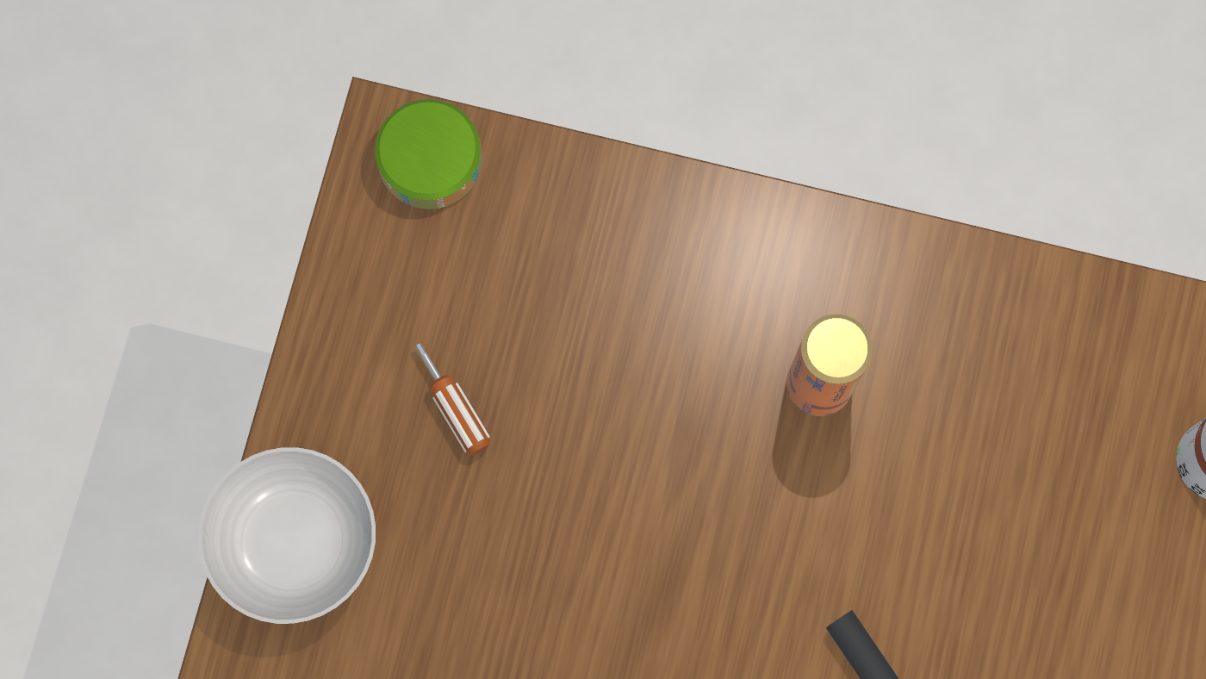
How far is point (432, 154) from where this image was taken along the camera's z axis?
1766 mm

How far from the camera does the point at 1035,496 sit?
5.714 feet

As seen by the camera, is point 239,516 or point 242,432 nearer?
point 239,516

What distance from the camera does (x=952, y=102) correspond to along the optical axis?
2494 mm

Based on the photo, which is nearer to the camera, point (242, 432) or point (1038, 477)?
point (1038, 477)

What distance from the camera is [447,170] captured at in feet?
5.783

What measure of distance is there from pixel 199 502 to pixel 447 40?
1.944ft

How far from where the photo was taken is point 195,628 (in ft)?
5.624

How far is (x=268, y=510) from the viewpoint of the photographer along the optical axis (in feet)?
5.681

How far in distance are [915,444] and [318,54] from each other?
102.9cm

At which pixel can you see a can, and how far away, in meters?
(428,153), 1.766 meters

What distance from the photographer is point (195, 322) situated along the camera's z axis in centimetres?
243.1

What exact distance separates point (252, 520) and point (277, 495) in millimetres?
27

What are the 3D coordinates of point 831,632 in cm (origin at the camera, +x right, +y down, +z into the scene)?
(17.7, 22.6, 169.8)

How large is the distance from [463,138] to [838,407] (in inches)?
14.54

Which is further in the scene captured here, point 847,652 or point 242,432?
point 242,432

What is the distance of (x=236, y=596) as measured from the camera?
5.558ft

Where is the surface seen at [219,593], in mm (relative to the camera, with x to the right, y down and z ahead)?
(-294, 194, 1685)
